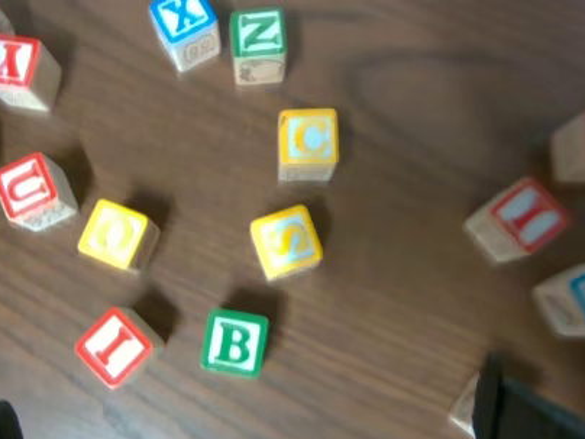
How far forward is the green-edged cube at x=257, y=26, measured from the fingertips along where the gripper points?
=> 8.5in
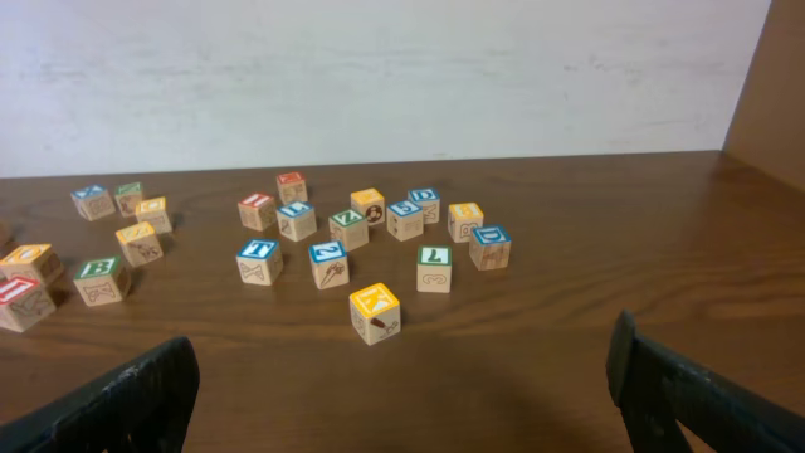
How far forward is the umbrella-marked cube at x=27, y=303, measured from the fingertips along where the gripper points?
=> 7.8in
